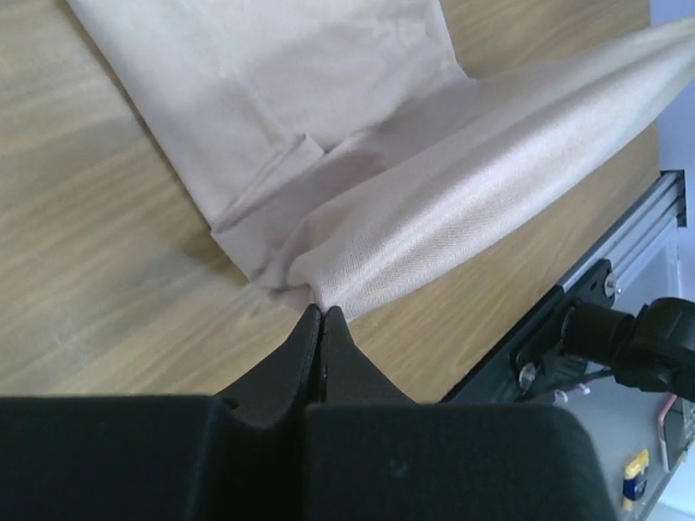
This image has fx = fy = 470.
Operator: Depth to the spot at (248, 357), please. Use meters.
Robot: 0.304 meters from the camera.
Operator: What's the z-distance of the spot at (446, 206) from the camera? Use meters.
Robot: Approximately 0.165 meters.
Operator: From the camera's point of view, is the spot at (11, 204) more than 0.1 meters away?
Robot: yes
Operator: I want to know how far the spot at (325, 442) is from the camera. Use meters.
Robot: The camera is 0.032 meters from the spot at (325, 442).
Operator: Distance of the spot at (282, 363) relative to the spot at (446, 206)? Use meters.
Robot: About 0.094 meters apart.
